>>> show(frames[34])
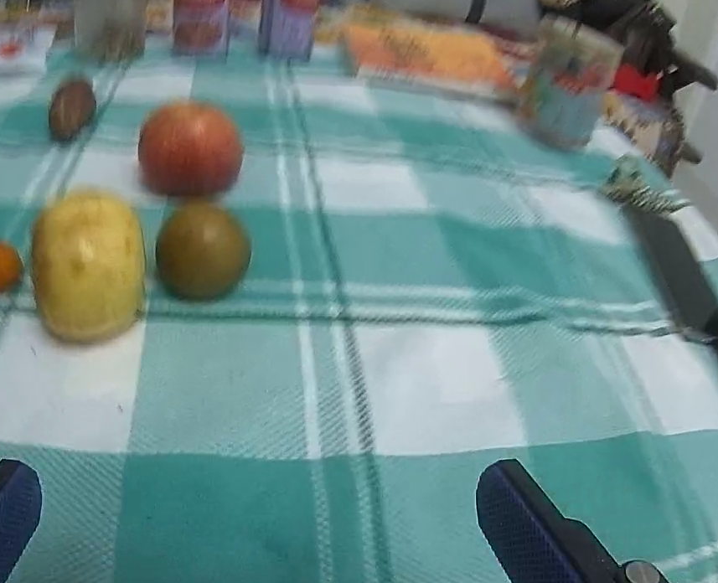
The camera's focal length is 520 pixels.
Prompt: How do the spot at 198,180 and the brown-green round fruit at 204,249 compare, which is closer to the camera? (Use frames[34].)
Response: That would be the brown-green round fruit at 204,249.

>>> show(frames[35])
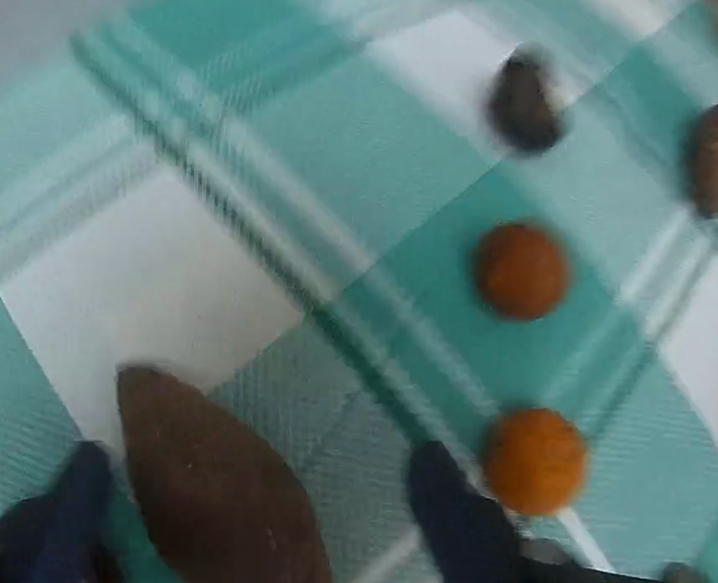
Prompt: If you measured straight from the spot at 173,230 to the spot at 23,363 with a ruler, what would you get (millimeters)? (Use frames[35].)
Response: I'd say 67 millimeters.

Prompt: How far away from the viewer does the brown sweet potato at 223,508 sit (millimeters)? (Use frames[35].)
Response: 116 millimeters or so.

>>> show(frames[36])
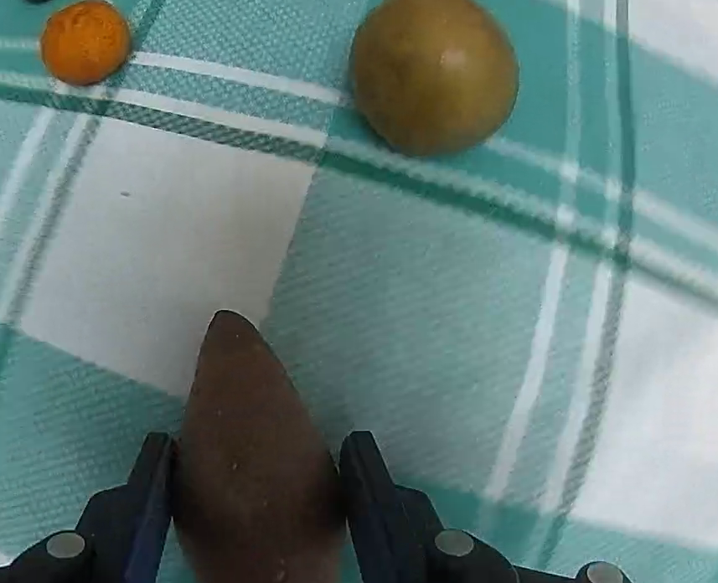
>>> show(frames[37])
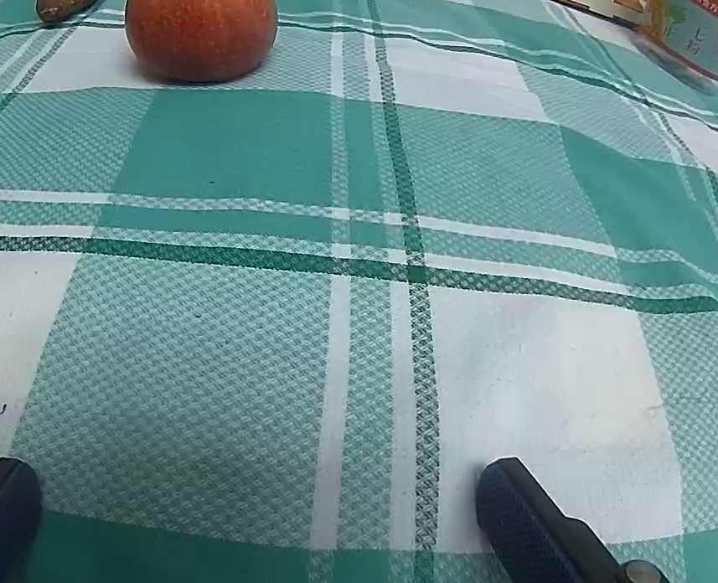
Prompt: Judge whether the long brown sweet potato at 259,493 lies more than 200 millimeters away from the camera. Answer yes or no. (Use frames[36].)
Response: No

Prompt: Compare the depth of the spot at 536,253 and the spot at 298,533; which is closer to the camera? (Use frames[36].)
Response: The closer one is the spot at 298,533.

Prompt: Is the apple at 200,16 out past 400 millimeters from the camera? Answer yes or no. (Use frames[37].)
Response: No

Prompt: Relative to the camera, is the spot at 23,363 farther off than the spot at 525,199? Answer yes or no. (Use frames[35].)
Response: No

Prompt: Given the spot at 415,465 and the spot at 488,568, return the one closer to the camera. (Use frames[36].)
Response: the spot at 488,568

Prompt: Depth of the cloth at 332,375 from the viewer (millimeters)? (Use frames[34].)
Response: The cloth at 332,375 sits about 238 millimeters away.

